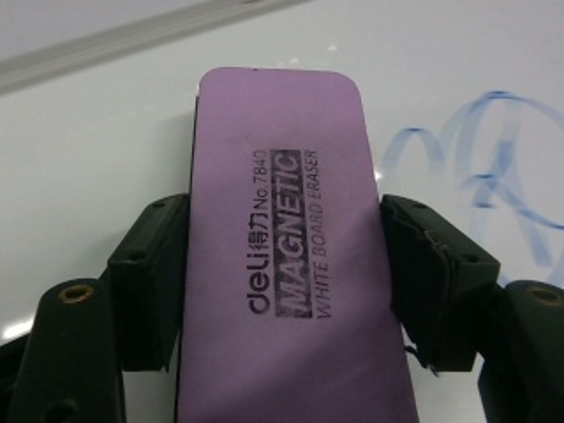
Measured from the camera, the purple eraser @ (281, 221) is 0.090 meters away.
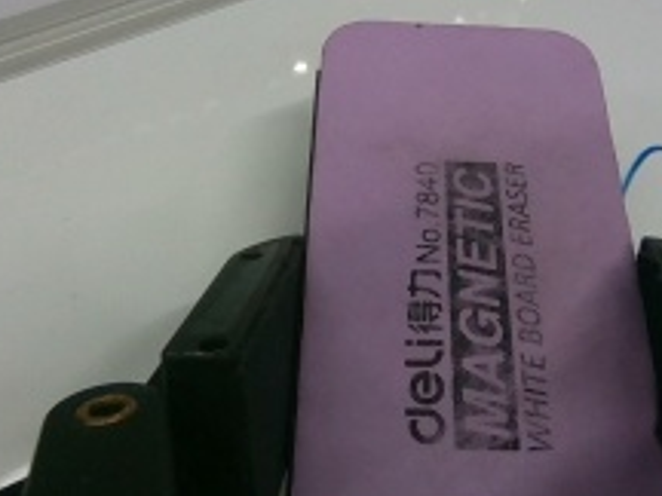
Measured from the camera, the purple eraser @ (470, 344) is 0.085 meters away.
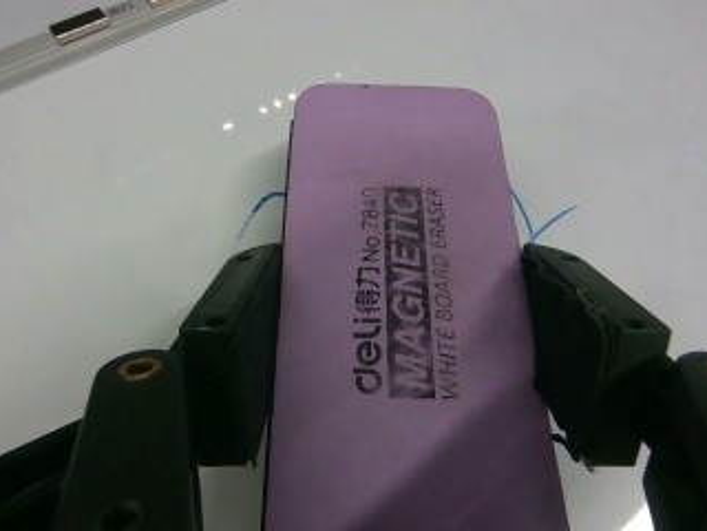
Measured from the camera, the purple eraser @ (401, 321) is 0.085 meters away.
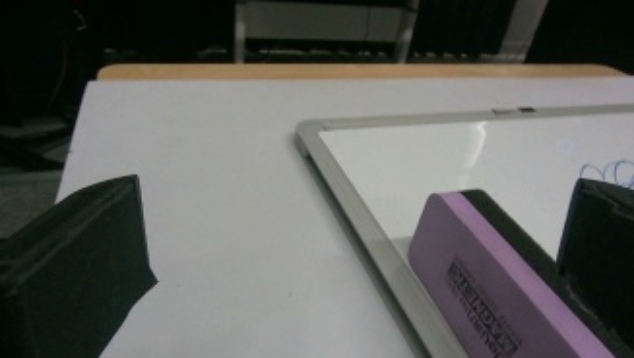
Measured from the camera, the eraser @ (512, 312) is 0.164 meters away.
